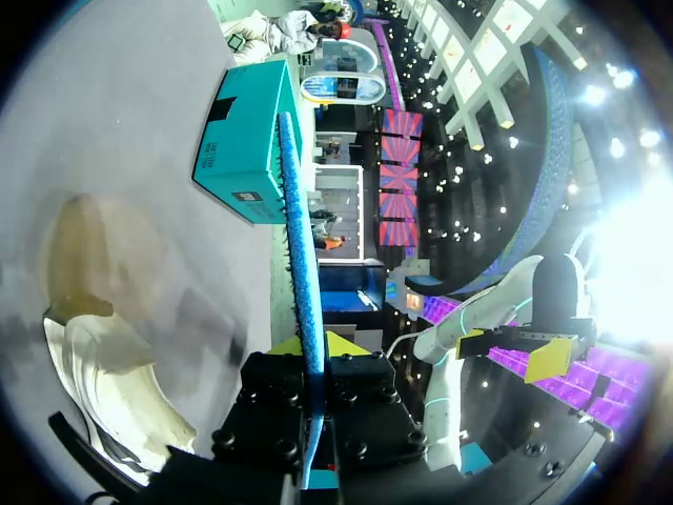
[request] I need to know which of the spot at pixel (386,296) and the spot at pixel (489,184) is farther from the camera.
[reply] The spot at pixel (386,296)
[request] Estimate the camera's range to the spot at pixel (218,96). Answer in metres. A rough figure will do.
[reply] 0.3 metres
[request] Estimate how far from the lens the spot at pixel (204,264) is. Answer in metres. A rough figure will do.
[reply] 0.4 metres
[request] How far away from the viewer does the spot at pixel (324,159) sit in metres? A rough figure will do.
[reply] 6.7 metres
